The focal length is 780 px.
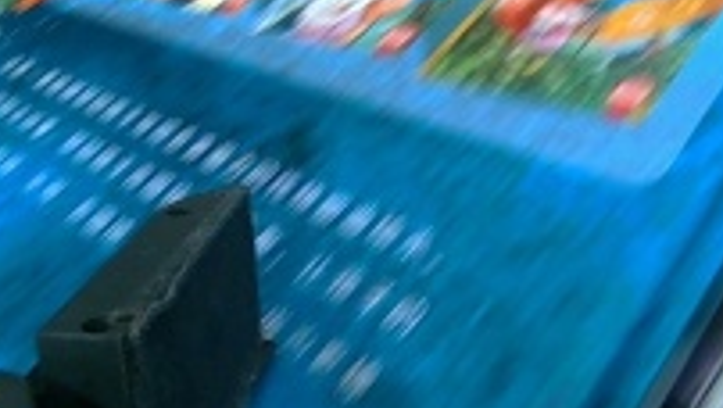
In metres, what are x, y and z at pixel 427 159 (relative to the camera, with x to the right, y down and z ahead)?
(0.011, -0.007, 0.124)

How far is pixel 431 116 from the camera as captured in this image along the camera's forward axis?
13.3 centimetres

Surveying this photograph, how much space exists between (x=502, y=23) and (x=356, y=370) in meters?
0.081

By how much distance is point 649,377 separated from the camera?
0.276 feet

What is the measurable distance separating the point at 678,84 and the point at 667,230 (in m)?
0.032

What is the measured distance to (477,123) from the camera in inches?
4.98

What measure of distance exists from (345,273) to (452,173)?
0.024m

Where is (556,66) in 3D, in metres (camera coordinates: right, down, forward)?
(0.034, -0.024, 0.131)

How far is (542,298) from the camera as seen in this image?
0.095m

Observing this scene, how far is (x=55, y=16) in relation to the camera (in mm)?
203

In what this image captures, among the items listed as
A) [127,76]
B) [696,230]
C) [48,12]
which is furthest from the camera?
[48,12]

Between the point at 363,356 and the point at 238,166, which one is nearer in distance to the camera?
the point at 363,356

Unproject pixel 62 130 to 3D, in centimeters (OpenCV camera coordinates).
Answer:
(-6.2, -1.5, 17.2)

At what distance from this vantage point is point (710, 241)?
3.62 inches

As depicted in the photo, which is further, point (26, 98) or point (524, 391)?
point (26, 98)

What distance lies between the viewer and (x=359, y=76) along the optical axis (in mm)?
151

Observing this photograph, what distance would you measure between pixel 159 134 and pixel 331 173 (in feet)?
0.152

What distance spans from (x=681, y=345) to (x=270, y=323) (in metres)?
0.053

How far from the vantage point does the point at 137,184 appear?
0.485 ft

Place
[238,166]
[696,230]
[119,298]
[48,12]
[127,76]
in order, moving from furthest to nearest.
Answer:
[48,12], [127,76], [238,166], [696,230], [119,298]

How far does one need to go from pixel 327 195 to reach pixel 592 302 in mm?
49

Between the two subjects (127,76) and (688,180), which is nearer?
(688,180)

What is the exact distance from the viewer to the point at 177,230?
0.278 feet
